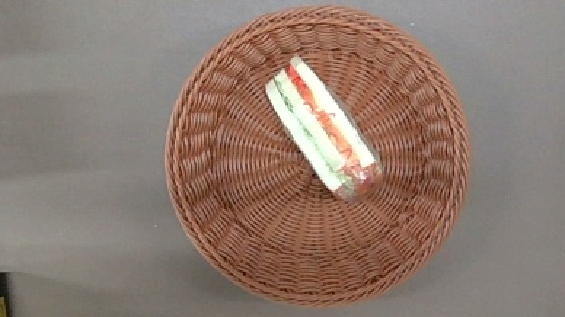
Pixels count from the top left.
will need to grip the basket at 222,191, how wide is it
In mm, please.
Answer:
291mm
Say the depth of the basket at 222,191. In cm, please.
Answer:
59.1cm
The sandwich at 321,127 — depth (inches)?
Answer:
19.5in
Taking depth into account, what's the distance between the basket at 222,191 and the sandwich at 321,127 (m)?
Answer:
0.152m
